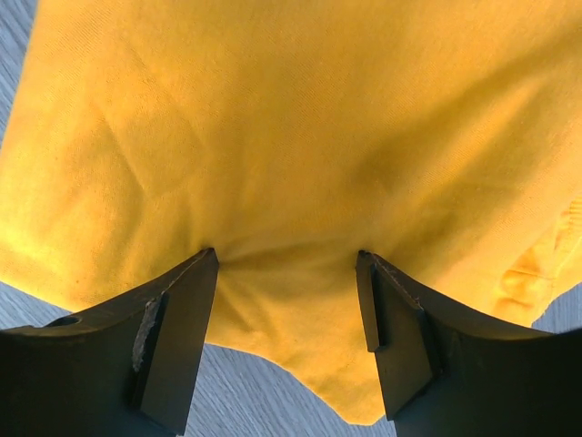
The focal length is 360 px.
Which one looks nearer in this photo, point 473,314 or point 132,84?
point 473,314

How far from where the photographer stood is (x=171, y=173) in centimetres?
12.8

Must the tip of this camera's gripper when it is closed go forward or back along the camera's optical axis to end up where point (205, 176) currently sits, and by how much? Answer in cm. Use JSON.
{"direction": "back", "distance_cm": 1.9}

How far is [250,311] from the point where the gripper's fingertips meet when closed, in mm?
29

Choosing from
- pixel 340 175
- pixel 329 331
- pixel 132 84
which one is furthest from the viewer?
pixel 329 331

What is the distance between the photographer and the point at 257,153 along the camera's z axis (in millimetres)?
130

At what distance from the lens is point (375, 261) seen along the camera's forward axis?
5.13 inches

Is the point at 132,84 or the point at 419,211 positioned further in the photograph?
the point at 419,211

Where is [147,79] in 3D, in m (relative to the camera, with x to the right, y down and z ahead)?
(-0.047, -0.045, 0.115)

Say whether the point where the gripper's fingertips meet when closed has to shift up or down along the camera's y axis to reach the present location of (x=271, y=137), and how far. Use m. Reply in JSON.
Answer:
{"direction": "up", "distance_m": 0.047}

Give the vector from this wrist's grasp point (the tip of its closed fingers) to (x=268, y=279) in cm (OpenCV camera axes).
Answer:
(-0.7, 0.8, 0.2)

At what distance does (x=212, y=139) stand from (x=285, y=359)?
108mm

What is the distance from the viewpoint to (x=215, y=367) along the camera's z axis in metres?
0.184

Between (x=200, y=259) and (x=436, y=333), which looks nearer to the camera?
(x=436, y=333)

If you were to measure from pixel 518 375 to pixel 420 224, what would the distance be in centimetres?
10.5

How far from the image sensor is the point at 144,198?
0.129 m

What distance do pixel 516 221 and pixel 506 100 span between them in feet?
0.162

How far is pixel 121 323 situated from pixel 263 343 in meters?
0.102

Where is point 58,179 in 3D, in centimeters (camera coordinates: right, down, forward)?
(-7.9, -1.3, 11.9)

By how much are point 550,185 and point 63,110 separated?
18.0cm

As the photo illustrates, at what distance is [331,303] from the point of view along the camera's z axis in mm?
160

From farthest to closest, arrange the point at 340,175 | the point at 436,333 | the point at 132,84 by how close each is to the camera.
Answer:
the point at 340,175, the point at 132,84, the point at 436,333

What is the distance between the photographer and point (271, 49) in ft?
0.382

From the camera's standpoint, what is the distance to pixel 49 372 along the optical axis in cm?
5.3

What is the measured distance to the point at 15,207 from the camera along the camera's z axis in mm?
119

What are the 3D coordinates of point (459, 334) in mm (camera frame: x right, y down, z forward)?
(30, 21, 64)
